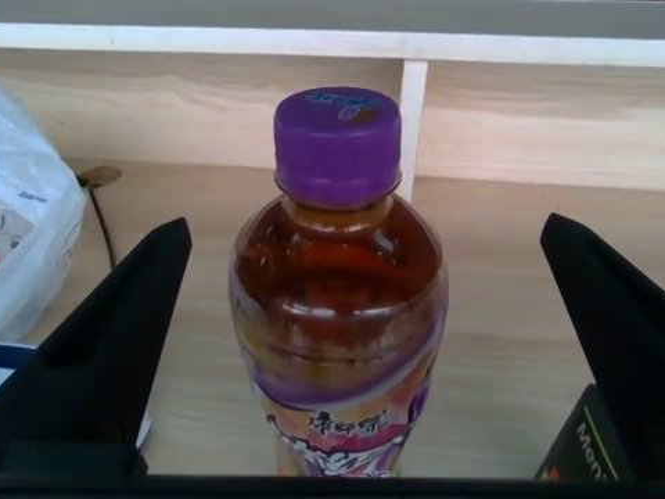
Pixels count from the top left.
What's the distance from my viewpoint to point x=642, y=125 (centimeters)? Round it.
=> 43 cm
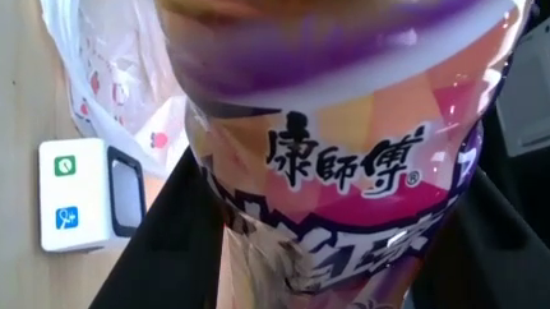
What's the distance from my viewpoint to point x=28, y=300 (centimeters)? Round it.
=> 33 cm
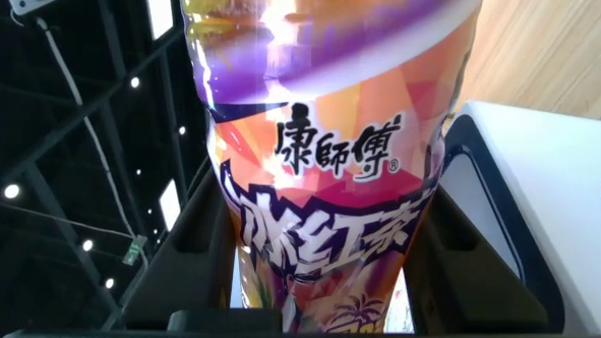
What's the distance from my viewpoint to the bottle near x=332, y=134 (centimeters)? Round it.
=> 6 cm
